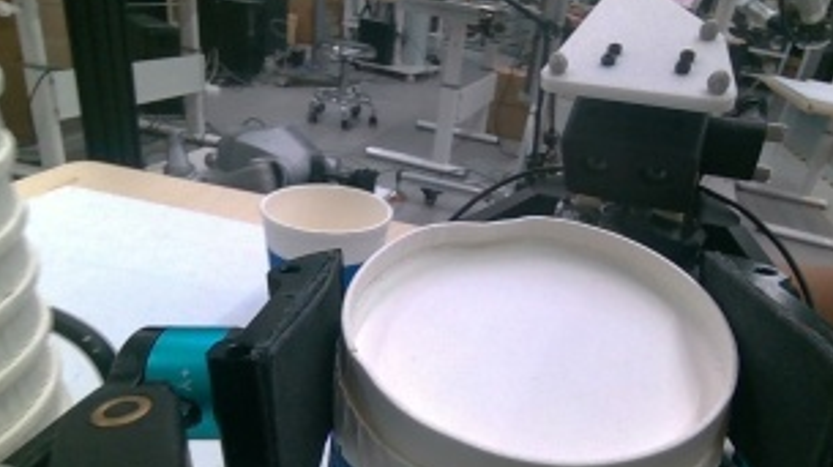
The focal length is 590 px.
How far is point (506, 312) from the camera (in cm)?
10.0
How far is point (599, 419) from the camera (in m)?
0.08
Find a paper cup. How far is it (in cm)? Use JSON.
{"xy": [536, 364], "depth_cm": 9.0}
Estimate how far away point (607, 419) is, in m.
0.08
